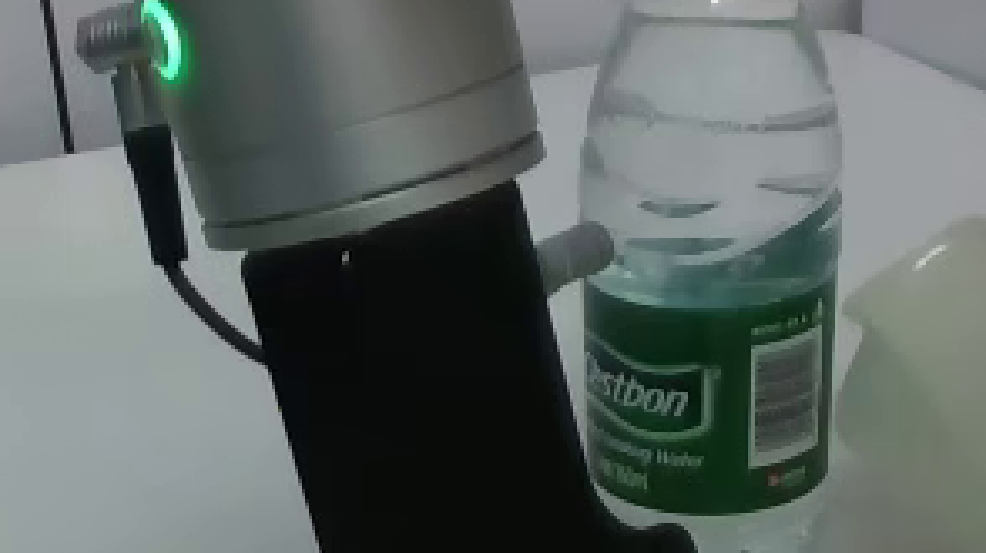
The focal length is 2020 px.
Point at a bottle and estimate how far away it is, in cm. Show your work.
Location: (716, 152)
Endpoints: (588, 284), (833, 284)
Apparent size = 833 − 588 = 245 px
True size ≈ 5.5 cm
Distance from the camera = focal length × true size / apparent size = 2020 × 5.5 / 245 = 45.3 cm
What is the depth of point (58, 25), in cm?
85.9
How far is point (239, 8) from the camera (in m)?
0.288
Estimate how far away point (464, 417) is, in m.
0.309
